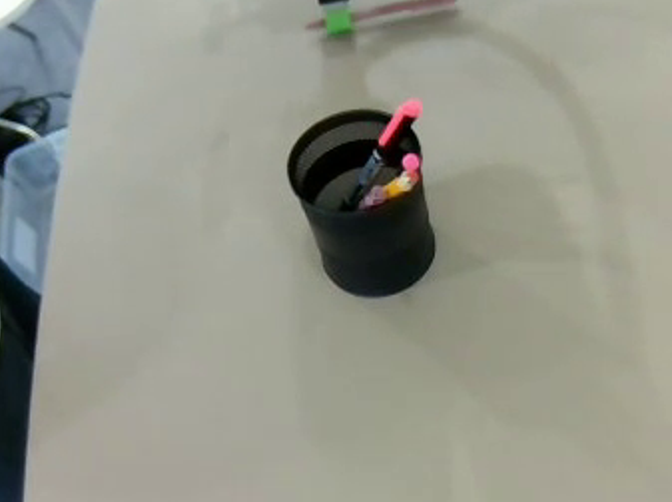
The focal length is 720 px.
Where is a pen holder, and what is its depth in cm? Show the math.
Location: (377, 250)
Edge pixels: (330, 118), (398, 289)
Apparent span = sqrt((398 - 330)^2 + (289 - 118)^2) = 184 px
Physical span ≈ 12.2 cm
Depth = focal length * physical span / apparent span = 720 * 12.2 / 184 = 47.7 cm
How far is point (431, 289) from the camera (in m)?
0.491
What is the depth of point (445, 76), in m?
0.569
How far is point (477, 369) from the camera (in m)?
0.461
